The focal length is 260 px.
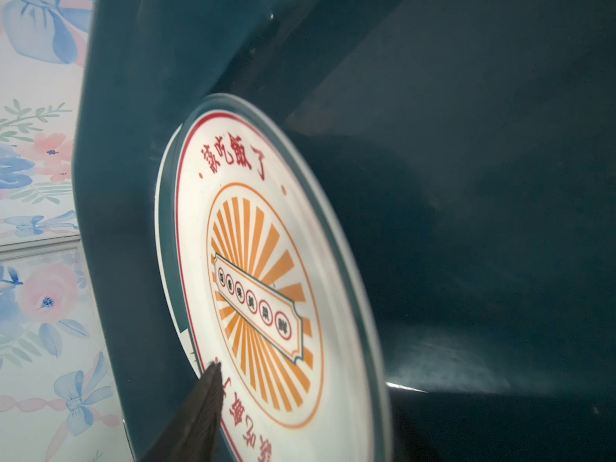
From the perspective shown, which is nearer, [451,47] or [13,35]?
[451,47]

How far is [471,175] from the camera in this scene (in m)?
0.092

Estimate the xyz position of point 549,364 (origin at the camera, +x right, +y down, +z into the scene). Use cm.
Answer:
(7.4, 3.8, 8.8)

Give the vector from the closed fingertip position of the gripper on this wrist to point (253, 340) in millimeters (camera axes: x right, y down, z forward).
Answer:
(-21, 5, 44)

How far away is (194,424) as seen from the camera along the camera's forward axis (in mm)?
65

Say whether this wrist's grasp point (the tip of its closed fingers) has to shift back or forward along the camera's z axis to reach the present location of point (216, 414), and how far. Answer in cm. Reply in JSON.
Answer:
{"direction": "back", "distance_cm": 2.1}

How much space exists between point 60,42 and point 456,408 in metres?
0.389

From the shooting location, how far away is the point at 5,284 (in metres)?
0.575

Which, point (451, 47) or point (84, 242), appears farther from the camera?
point (84, 242)

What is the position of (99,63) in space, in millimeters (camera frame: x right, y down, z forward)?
(-106, -79, 121)

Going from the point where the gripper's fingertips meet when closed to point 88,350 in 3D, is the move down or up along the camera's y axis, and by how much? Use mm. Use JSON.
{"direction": "down", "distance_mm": 258}

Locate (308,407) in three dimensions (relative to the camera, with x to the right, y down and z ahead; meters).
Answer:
(0.000, 0.068, 0.108)

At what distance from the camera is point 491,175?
0.089m

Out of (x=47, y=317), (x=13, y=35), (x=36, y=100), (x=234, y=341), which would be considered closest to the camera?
(x=234, y=341)

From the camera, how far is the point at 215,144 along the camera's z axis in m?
0.129

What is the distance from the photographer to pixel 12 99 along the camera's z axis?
9.93 inches

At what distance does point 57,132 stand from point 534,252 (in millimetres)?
487

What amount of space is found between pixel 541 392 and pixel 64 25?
1.267 feet

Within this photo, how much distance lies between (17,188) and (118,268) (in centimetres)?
38.5

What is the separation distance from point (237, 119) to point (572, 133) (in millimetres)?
108

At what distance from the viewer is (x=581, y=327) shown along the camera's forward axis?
0.271ft

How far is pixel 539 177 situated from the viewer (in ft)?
0.270

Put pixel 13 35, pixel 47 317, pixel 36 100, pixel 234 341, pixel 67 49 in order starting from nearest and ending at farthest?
1. pixel 234 341
2. pixel 13 35
3. pixel 67 49
4. pixel 36 100
5. pixel 47 317

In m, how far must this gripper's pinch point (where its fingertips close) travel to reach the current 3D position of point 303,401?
0.025

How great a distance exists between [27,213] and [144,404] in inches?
21.76

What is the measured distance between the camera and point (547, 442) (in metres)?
0.091

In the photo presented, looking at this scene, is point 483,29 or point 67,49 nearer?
point 483,29
